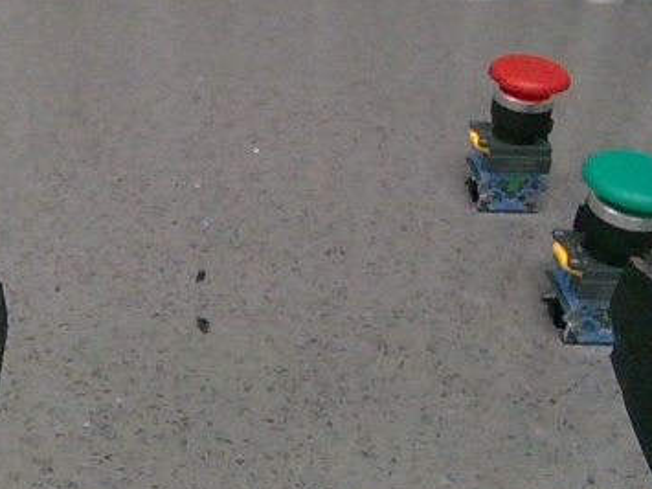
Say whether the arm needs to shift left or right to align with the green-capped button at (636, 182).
Right.

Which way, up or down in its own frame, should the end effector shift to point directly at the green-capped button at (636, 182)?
Down.

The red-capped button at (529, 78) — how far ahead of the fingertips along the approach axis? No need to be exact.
~24 cm.

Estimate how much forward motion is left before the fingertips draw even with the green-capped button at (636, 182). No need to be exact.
~15 cm.

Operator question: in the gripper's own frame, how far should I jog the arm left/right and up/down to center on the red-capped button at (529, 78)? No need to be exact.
Right: 14 cm and down: 8 cm.

